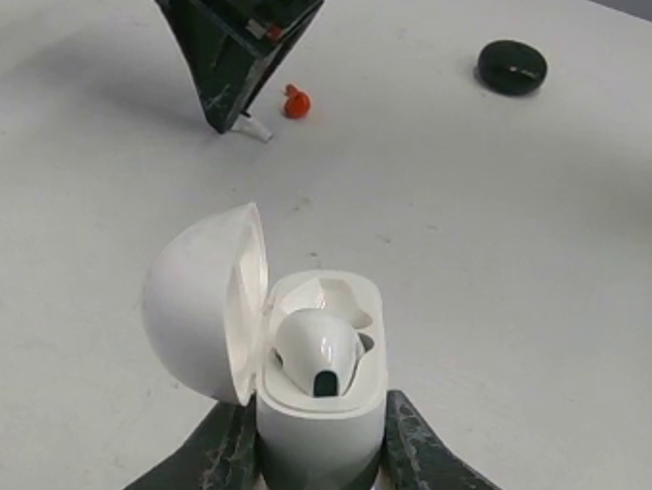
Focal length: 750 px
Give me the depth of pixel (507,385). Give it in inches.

13.4

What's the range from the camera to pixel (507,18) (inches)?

24.6

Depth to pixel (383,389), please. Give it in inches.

4.5

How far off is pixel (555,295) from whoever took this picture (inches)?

15.4

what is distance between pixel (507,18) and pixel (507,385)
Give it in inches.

15.0

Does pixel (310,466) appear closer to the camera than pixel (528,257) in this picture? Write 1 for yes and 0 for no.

1

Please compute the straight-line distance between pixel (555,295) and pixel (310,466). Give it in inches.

12.0

